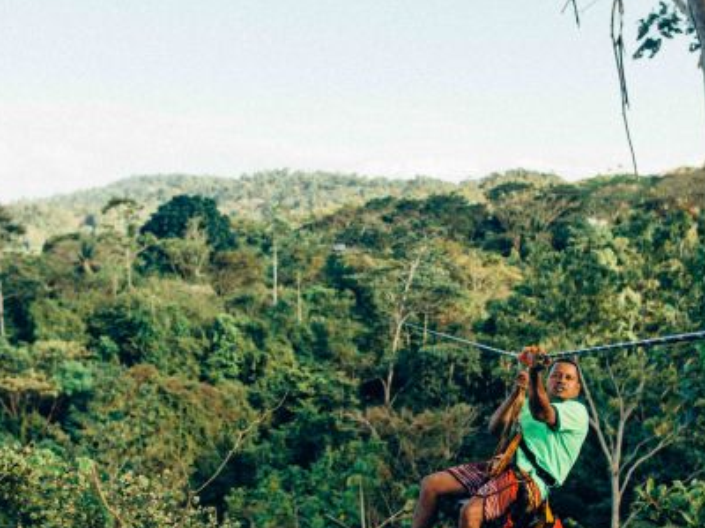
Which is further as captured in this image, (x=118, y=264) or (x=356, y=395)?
(x=118, y=264)

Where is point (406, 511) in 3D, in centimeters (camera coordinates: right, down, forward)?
(119, 551, 1601)

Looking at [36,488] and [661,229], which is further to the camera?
[661,229]

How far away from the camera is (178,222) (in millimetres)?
46675

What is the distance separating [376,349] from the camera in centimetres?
2764

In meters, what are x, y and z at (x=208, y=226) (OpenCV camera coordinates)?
(-9.14, -2.37, 46.21)

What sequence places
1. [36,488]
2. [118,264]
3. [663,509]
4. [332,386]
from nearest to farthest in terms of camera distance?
1. [663,509]
2. [36,488]
3. [332,386]
4. [118,264]

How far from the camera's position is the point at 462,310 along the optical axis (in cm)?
2680

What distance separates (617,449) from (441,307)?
12016 mm

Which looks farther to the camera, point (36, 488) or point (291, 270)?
point (291, 270)

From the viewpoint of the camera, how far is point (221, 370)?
28.2 meters

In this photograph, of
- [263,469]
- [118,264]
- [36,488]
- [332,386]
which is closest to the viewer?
[36,488]

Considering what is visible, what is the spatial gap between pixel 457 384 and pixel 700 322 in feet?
61.8

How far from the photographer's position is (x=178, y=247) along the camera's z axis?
4050 cm

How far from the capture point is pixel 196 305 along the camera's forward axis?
31727mm

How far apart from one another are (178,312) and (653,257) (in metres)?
21.1

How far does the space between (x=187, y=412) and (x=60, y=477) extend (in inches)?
527

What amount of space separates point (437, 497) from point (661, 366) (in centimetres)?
1297

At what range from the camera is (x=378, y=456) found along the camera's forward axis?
1874 cm

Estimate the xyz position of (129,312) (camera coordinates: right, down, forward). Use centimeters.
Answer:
(-920, 201, 2977)

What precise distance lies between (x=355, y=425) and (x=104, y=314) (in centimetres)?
1393

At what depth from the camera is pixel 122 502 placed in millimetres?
9069

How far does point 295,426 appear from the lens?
81.1ft
